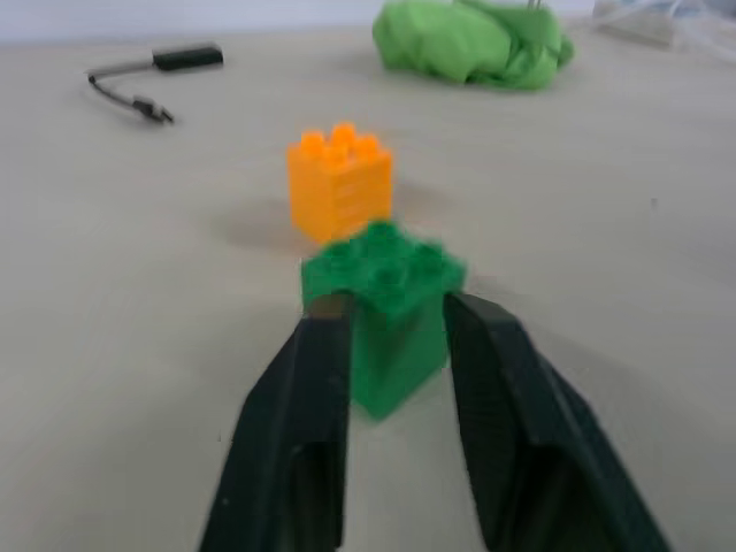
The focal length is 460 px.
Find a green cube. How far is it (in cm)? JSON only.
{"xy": [385, 311], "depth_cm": 10.5}
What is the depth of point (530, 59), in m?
0.38
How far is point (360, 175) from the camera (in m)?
0.18
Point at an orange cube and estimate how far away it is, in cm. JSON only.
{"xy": [339, 185], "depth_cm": 17.4}
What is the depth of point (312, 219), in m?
0.19
